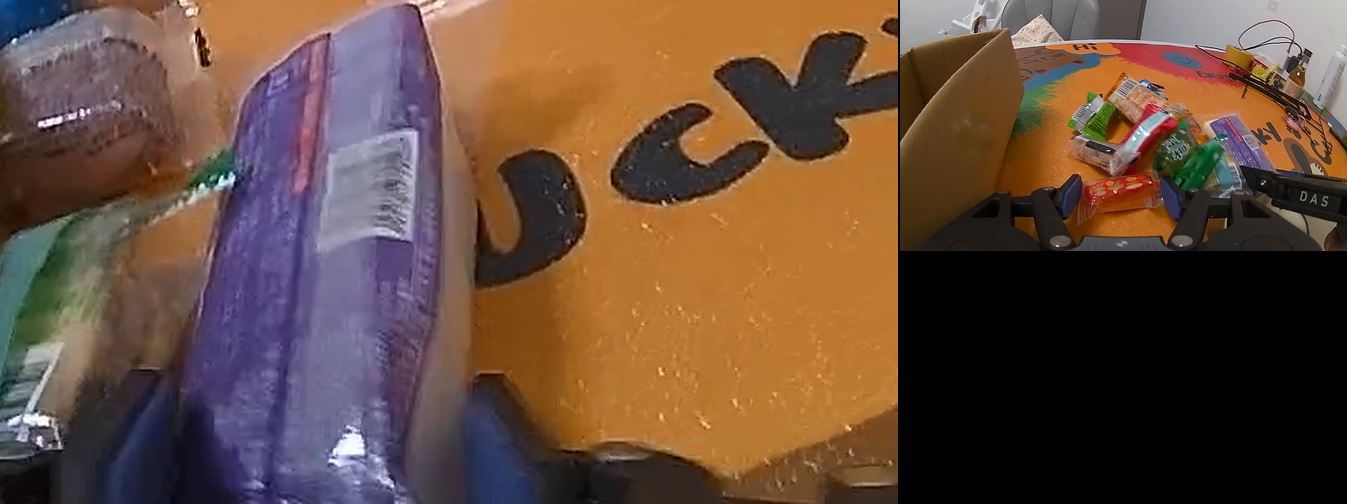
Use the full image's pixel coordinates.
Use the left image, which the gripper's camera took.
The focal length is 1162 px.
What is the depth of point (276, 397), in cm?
13.1
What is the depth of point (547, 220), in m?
0.205
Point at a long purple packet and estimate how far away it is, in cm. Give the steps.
Pixel: (333, 252)
Endpoints: (206, 285), (468, 307)
Apparent span = √((468 - 206)² + (307 - 285)²) = 263 px
Real span ≈ 3.5 cm
Depth = focal length · real span / apparent span = 1162 · 3.5 / 263 = 15.5 cm
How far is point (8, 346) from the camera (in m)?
0.152
